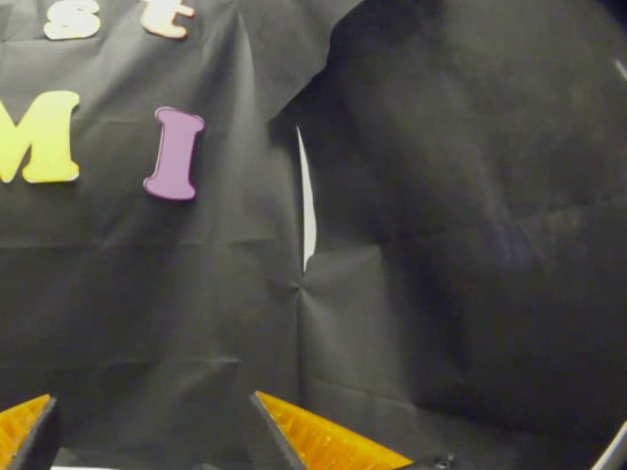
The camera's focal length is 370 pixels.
farther from camera: pixel 23,64 than pixel 169,7? nope
depth from camera for pixel 343,181
Use inches. No need to be exact. Number only. 35
Looking at this photo, what's the depth of pixel 64,48? Use inches. No need to be exact. Number only. 33
How far is pixel 108,454 from me, looking through this camera? Use inches. No need to be exact. Number only. 34
I'm wondering how far pixel 42,299 is from pixel 64,48. Use inches. No need to be exact. Number only. 37
What's the depth of pixel 347,251 in this frame? Use inches. No need to be exact. Number only. 35
